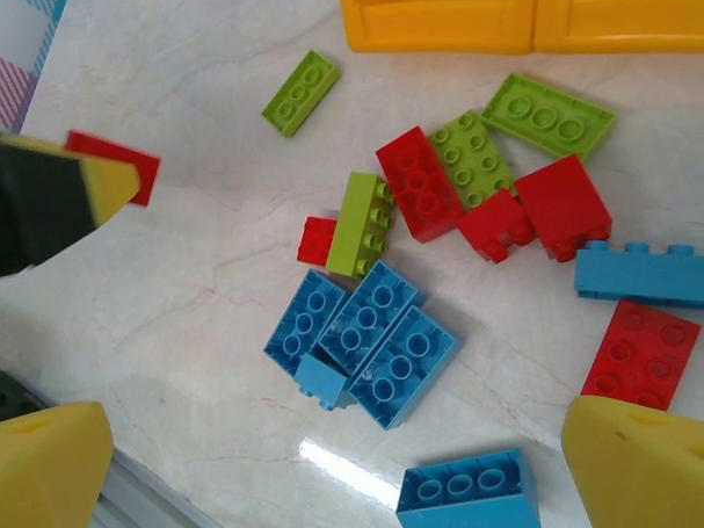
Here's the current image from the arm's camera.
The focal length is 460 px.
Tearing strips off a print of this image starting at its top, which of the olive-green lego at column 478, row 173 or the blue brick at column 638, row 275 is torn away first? The olive-green lego.
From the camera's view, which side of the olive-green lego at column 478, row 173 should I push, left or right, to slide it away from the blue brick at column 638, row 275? Right.
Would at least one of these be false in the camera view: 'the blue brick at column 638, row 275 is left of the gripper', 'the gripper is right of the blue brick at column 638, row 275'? Yes.
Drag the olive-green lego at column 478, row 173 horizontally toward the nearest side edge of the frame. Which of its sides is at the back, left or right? Left.
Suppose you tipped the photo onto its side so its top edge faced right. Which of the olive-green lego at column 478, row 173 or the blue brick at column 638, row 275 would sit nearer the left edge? The blue brick.
